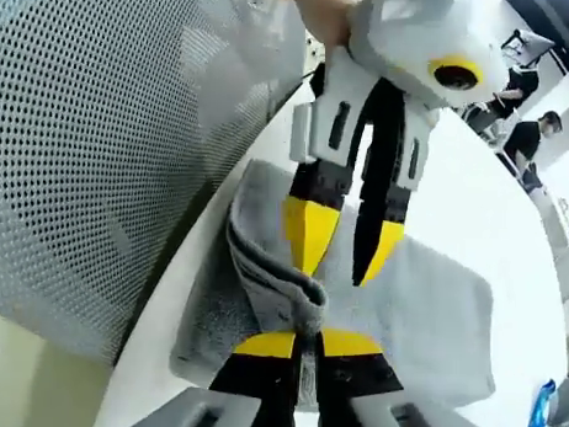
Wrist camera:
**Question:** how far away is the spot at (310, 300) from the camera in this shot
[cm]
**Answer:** 12 cm.

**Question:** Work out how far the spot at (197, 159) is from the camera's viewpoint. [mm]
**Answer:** 197 mm.

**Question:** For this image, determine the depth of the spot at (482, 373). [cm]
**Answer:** 21 cm.

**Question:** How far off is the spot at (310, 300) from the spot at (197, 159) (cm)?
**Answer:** 14 cm.

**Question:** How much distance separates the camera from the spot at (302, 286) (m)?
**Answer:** 0.13 m.

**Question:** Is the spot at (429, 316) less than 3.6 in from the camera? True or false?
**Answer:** False.

